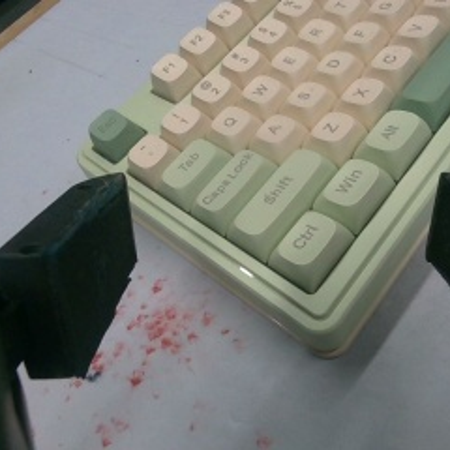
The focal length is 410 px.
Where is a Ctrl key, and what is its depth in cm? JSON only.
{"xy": [308, 252], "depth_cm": 12.0}
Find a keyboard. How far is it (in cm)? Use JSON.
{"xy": [291, 130], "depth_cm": 14.6}
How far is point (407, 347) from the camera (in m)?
0.124
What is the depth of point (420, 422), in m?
0.113
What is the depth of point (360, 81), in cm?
14.9
